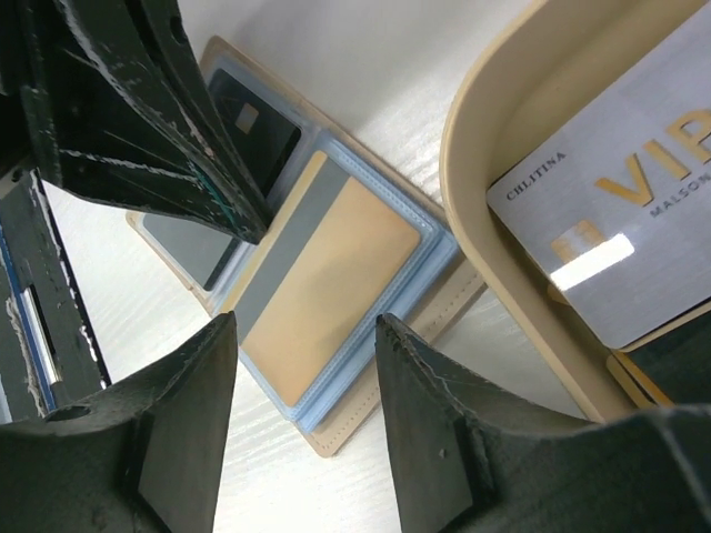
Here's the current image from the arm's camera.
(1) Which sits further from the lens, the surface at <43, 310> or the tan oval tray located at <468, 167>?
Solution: the surface at <43, 310>
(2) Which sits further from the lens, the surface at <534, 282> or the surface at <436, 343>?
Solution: the surface at <436, 343>
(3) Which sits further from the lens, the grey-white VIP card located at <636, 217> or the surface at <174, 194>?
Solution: the surface at <174, 194>
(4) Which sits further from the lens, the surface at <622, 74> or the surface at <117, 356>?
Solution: the surface at <117, 356>
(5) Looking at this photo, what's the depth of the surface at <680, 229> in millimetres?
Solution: about 116 mm
